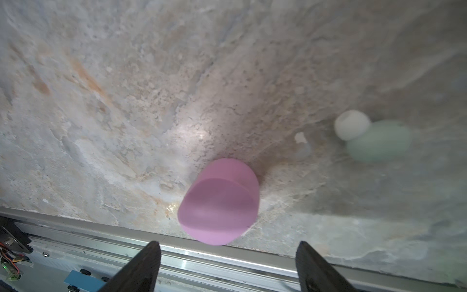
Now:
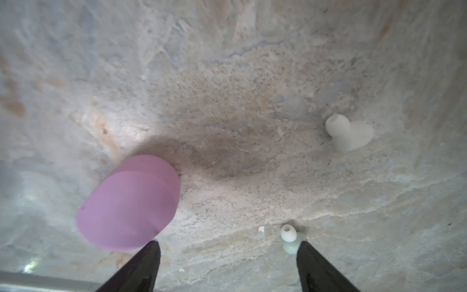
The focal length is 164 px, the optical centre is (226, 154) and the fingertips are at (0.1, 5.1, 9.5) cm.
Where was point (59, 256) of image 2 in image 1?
[130, 210]
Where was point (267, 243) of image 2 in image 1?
[324, 162]
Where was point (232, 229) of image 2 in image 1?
[255, 150]
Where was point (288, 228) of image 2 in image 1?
[346, 114]
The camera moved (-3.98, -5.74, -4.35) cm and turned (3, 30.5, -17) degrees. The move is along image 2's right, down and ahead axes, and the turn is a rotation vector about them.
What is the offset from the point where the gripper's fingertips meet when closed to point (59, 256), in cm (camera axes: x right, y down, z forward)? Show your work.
Match in image 1: (130, 210)
Lens distortion: small
With the camera's turn undone = (130, 210) rotated by (-3, -30.5, 17) degrees = (-107, 194)
Parallax in x = -107 − 59 = -166 px
Pixels from centre = -107 − 226 = -333 px
Depth = (focal length × move right − pixels from centre × move ahead) / parallax = (164 × (-3.98) − (-333) × (-4.35)) / (-166) = (-652.72 − 1448.55) / (-166) = -2101.27 / (-166) = 12.7 cm
Right of the camera ≈ -13.0 cm
Down from the camera ≈ 7.4 cm
From the fingertips = (right, down, depth) − fingertips = (-13.0, 7.4, 12.7) − (0.1, 5.1, 9.5) = (-13.1, 2.3, 3.2) cm
Would closing now pinch that exact spot? no
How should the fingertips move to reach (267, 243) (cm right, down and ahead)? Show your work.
Match in image 1: (324, 162)
Lens distortion: small, but non-square pixels can throw off triangulation
Depth ≈ 14.8 cm
Right of the camera ≈ 3.7 cm
Down from the camera ≈ 7.5 cm
From the fingertips = (right, down, depth) − fingertips = (3.7, 7.5, 14.8) − (0.1, 5.1, 9.5) = (3.6, 2.4, 5.3) cm
Would closing now pinch that exact spot? no
